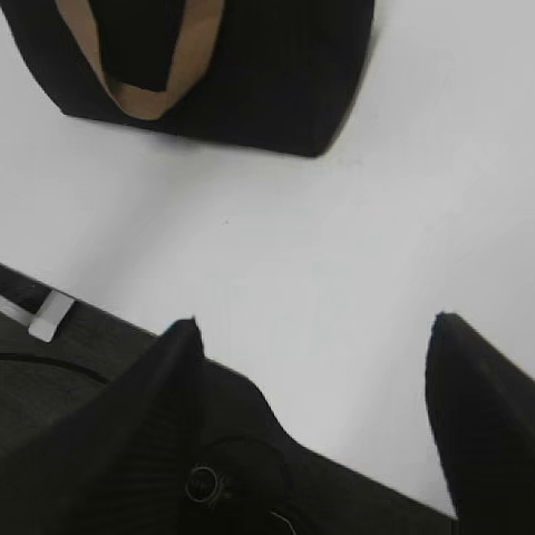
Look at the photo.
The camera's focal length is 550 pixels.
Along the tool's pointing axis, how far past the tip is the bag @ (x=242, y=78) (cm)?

30.1 cm

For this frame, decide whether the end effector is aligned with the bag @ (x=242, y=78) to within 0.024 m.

Nope

